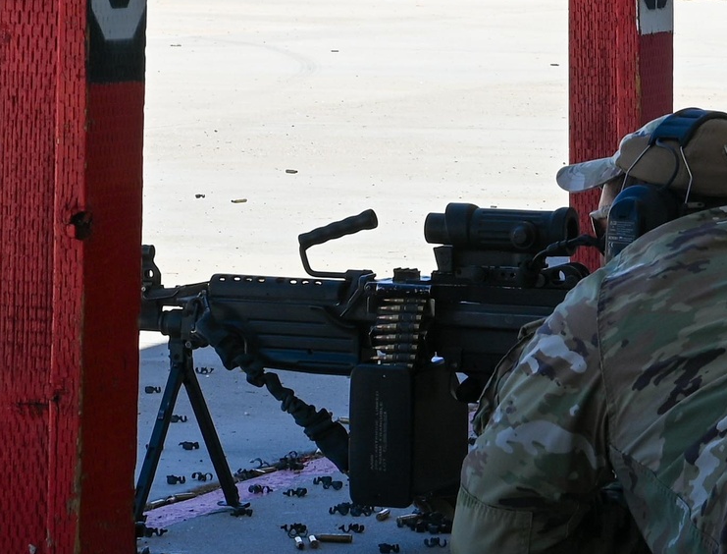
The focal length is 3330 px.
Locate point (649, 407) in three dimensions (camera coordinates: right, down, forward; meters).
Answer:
(0.57, 0.26, 6.64)

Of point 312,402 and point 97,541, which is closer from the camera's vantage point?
point 97,541

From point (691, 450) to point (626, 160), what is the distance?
3.27ft

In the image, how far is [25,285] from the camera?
21.9 ft

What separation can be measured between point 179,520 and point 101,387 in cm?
213

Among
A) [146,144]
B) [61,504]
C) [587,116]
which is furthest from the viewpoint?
[146,144]

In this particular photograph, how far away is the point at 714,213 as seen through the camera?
22.8 feet

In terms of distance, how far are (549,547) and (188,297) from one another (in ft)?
5.56

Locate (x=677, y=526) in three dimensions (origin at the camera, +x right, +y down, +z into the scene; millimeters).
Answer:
(617, 490, 6543)

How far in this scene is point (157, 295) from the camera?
28.0 ft

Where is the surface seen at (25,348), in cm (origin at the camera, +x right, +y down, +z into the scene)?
(-68, 14, 671)

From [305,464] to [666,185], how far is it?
3.23 metres

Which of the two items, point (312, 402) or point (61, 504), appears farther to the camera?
point (312, 402)

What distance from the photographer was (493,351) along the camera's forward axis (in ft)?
25.7

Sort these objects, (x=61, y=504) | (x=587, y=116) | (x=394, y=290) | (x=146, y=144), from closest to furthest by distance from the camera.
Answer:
(x=61, y=504)
(x=394, y=290)
(x=587, y=116)
(x=146, y=144)

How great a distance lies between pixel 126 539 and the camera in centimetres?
691

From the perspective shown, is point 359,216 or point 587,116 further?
point 587,116

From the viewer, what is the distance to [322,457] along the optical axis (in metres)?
10.4

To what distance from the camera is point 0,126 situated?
6.66 metres

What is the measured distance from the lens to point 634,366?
6682 millimetres

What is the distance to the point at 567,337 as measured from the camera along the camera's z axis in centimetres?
680

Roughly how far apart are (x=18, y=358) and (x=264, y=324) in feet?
5.30

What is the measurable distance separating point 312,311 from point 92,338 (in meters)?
1.62
